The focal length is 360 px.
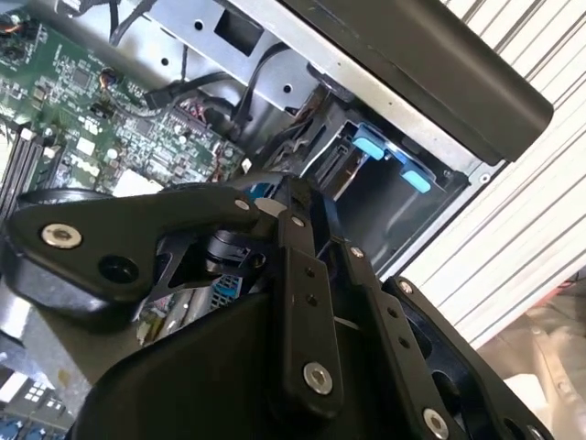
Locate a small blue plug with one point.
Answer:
(261,189)

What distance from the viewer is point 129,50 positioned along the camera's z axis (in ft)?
0.98

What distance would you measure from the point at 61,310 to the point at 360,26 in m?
0.14

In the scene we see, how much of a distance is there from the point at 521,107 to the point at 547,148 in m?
0.23

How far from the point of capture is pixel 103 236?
7.2 centimetres

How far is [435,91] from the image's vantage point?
156mm

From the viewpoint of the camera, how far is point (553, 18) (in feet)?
0.96

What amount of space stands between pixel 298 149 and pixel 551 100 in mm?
255

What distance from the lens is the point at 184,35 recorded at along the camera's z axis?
8.32 inches

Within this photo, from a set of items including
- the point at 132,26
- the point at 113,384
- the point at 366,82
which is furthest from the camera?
the point at 132,26

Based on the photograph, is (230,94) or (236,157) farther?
(236,157)

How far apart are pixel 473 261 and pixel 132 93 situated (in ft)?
1.25

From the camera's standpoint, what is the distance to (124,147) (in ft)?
1.05

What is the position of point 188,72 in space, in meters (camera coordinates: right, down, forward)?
(-0.086, -0.121, 0.298)

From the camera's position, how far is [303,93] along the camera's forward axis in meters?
0.23

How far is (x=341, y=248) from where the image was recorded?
0.12 meters

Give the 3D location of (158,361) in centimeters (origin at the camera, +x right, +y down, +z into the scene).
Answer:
(-2.2, 2.4, 6.1)

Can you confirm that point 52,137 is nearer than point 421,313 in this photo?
No
